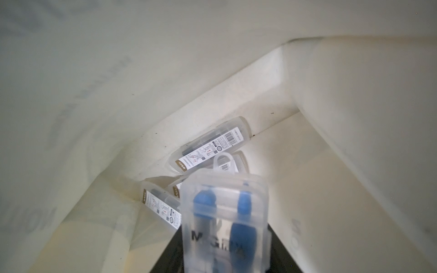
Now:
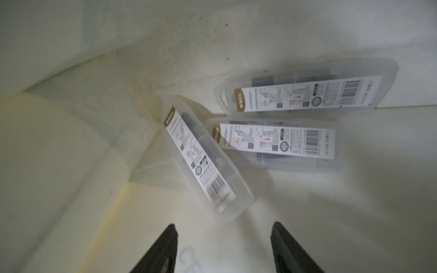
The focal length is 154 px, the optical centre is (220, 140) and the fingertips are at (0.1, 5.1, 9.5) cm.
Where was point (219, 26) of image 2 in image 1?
[152, 135]
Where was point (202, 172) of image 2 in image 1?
[173, 219]
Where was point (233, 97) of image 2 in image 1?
[177, 165]
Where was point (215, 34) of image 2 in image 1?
[152, 139]
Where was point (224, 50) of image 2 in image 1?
[160, 143]
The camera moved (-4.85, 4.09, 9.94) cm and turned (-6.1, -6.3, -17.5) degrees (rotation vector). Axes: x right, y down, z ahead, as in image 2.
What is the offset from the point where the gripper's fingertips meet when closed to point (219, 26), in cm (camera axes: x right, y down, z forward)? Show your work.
In image 1: (152, 135)
Lens distortion: small, but non-square pixels can throw off triangulation
Depth ≈ 13.3 cm
Right of the camera ≈ -0.1 cm
Down from the camera ≈ -9.3 cm
From the fingertips = (right, down, depth) − fingertips = (-0.1, -9.3, 13.3) − (0.1, 5.1, 9.5) = (-0.2, -14.4, 3.8) cm
Between the fingers? no
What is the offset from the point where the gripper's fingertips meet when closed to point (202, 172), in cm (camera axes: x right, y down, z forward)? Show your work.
In image 1: (173, 219)
Lens distortion: small, but non-square pixels can throw off triangulation
Depth ≈ 14.2 cm
Right of the camera ≈ -1.6 cm
Down from the camera ≈ 2.7 cm
From the fingertips = (right, down, depth) − fingertips = (-1.6, 2.7, 14.2) − (0.1, 5.1, 9.5) = (-1.7, -2.4, 4.7) cm
Between the fingers? no
